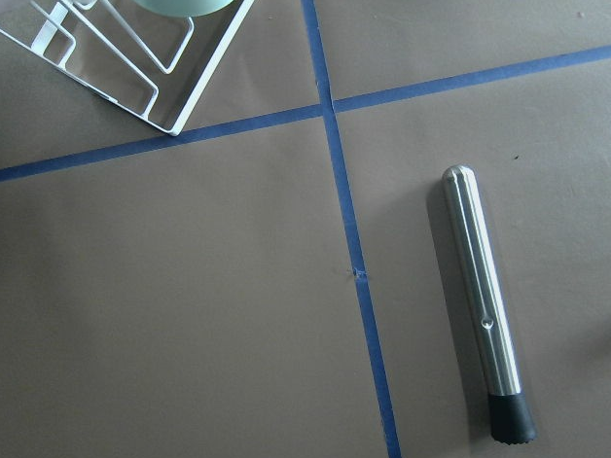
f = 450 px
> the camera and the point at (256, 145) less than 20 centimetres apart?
no
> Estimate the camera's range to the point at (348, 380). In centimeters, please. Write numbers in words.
thirty-five centimetres
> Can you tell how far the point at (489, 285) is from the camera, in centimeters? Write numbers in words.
thirty-three centimetres
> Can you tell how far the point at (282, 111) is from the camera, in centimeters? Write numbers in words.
thirty-six centimetres
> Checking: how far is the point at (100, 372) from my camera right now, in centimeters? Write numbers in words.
thirty-six centimetres
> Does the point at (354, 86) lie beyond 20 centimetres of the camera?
yes
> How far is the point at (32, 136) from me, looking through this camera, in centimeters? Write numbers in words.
thirty-six centimetres
